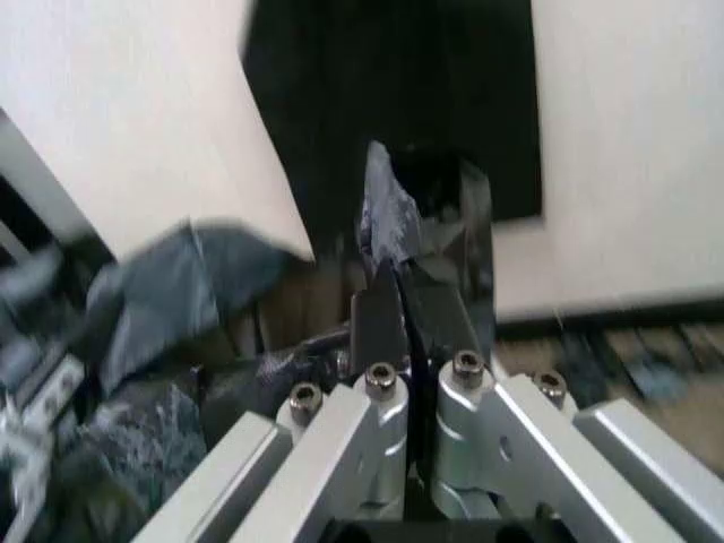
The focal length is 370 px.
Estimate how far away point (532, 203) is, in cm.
42.3
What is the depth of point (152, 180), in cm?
59.1
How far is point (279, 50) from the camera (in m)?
0.410
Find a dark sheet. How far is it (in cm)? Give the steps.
Position in the image: (395, 79)
Edge pixels: (266, 127), (537, 114)
Apparent size = √((537 - 266)² + (127 - 114)²) = 271 px
True size ≈ 31.2 cm
Depth = focal length × true size / apparent size = 370 × 31.2 / 271 = 42.6 cm
